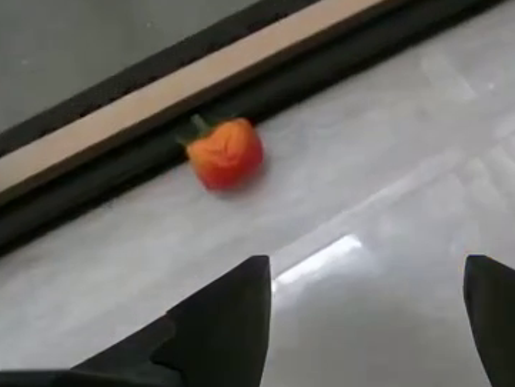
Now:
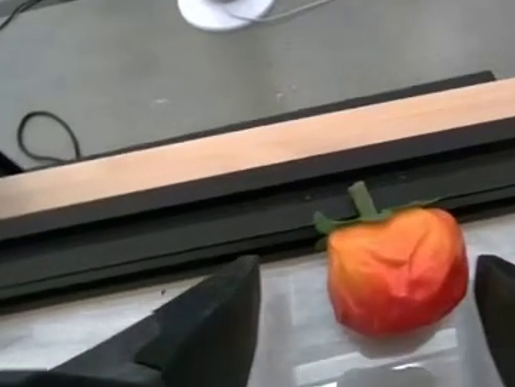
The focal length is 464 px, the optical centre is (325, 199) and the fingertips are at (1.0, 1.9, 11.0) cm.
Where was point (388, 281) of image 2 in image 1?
[217, 161]
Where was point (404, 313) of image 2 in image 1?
[230, 173]
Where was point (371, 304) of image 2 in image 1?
[214, 174]
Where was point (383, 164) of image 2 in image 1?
[215, 97]
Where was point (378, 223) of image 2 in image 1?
[206, 135]
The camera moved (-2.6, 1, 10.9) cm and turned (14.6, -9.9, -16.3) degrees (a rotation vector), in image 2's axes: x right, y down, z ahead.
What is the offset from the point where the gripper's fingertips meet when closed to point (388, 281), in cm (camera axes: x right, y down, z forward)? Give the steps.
Same point in image 1: (217, 161)
Lens distortion: small
Without the rotation = (217, 161) rotated by (-14.6, 9.9, 16.3) degrees = (296, 261)
Shift in x = 296 - 388 = -92 px
Pixels from centre = 296 - 325 = -29 px
Depth = (focal length · move right - pixels from centre · move ahead) / shift = (464 · (-2.6) - (-29) · 10.9) / (-92) = (-1206.4 - (-316.1)) / (-92) = -890.3 / (-92) = 9.7 cm
Right of the camera = (x - centre x) · depth / focal length = (388 - 325) · 9.7 / 464 = 1.3 cm
Down from the camera = (y - centre y) · depth / focal length = (281 - 199) · 9.7 / 464 = 1.7 cm
Offset = (right, down, depth) - fingertips = (1.3, 1.7, 9.7) - (1.0, 1.9, 11.0) = (0.3, -0.2, -1.3) cm
Would the fingertips close on that exact spot? yes
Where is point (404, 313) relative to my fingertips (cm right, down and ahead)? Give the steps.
Same point in image 1: (230, 173)
Lens distortion: small
Without the rotation = (230, 173) rotated by (-14.6, 9.9, 16.3) degrees = (304, 276)
Shift in x = 304 - 404 = -100 px
Pixels from centre = 304 - 325 = -21 px
Depth = (focal length · move right - pixels from centre · move ahead) / shift = (464 · (-2.6) - (-21) · 10.9) / (-100) = (-1206.4 - (-228.9)) / (-100) = -977.5 / (-100) = 9.8 cm
Right of the camera = (x - centre x) · depth / focal length = (404 - 325) · 9.8 / 464 = 1.7 cm
Down from the camera = (y - centre y) · depth / focal length = (313 - 199) · 9.8 / 464 = 2.4 cm
Offset = (right, down, depth) - fingertips = (1.7, 2.4, 9.8) - (1.0, 1.9, 11.0) = (0.7, 0.5, -1.2) cm
Would the fingertips close on that exact spot? yes
